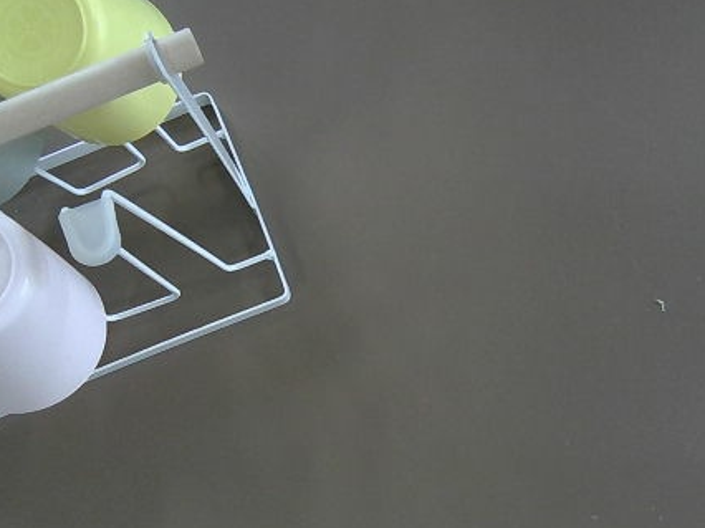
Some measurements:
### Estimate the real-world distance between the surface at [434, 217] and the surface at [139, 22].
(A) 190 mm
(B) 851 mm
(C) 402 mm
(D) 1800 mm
(A) 190 mm

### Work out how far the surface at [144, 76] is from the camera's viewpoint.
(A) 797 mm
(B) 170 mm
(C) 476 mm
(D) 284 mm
(D) 284 mm

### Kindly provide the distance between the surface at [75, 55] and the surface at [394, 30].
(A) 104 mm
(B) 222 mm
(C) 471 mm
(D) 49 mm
(B) 222 mm

